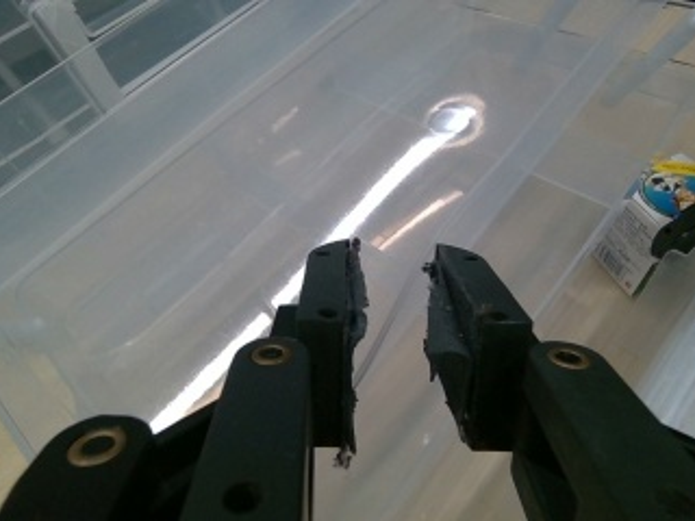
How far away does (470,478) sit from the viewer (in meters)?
0.250

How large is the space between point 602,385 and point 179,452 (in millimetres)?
60

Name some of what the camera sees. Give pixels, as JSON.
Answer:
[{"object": "small printed paper label", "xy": [656, 218]}]

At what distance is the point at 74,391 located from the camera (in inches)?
11.63

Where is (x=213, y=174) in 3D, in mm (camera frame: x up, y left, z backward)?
(67, 104, -369)

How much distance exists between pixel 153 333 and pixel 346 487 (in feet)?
0.534

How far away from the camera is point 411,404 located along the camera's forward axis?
27.9 cm

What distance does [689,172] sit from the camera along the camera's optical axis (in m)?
0.254

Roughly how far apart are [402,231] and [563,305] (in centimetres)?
11.6

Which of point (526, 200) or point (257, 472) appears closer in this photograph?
point (257, 472)

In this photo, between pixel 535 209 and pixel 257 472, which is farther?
pixel 535 209

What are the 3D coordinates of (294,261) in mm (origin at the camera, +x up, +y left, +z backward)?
(-1, 37, -332)

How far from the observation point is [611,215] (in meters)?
0.279

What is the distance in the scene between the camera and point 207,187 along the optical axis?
36.6cm

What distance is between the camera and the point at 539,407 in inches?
2.66

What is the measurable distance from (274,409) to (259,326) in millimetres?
254

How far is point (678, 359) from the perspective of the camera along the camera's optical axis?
181 mm
